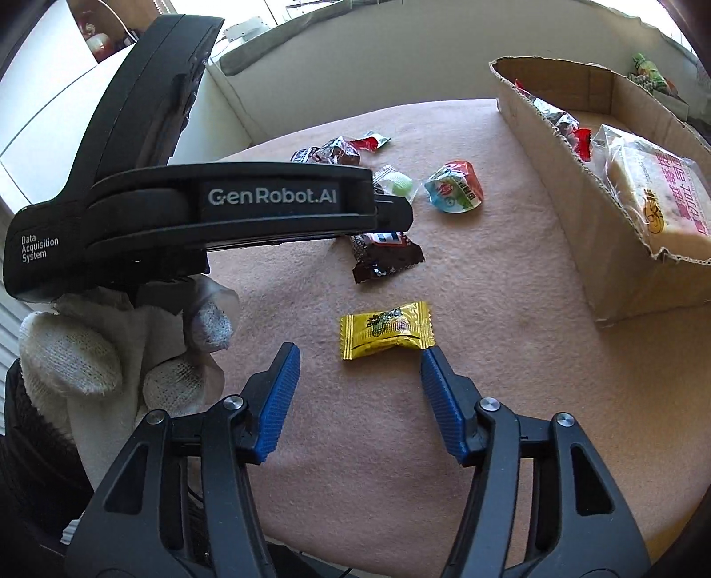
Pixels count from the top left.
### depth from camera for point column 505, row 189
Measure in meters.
about 0.166 meters

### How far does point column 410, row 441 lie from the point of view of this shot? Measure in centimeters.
about 10.5 centimeters

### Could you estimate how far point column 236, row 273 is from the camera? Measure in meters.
about 0.212 meters

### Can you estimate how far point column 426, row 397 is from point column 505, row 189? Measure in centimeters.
about 14.8 centimeters

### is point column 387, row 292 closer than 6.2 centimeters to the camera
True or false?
false

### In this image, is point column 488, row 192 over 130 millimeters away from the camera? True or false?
true

